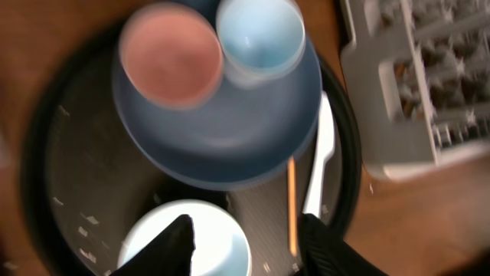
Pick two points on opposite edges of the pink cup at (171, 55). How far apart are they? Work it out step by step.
Actual size ≈ 7.6 cm
Endpoints: (120, 55), (221, 55)
Apparent size = 221 - 120 = 101 px
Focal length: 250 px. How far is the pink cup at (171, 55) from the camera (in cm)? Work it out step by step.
Depth = focal length × actual size / apparent size = 250 × 7.6 / 101 = 18.8 cm
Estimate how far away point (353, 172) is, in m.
0.303
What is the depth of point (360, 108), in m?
0.302
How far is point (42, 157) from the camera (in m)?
0.246
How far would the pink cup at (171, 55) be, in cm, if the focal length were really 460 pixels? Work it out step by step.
Depth = focal length × actual size / apparent size = 460 × 7.6 / 101 = 34.6 cm
